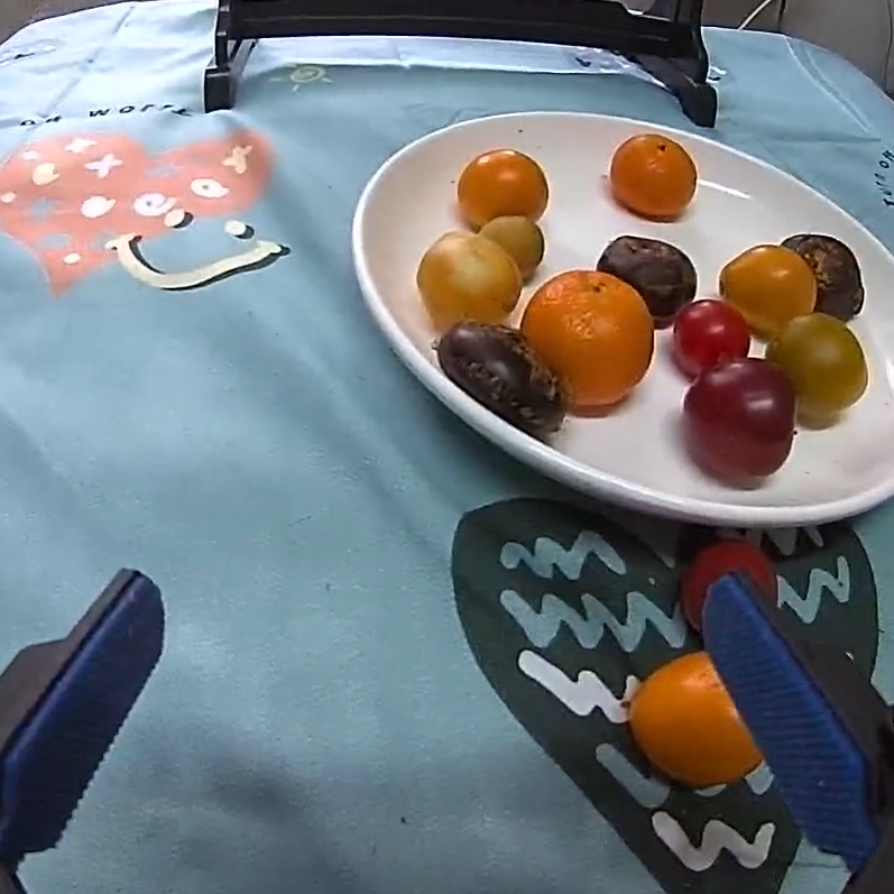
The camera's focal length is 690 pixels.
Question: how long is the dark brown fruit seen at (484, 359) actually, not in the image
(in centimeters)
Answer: 4.1 centimeters.

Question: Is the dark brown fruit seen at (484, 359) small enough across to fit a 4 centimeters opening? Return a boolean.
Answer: True

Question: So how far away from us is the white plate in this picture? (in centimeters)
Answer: 22.1 centimeters.

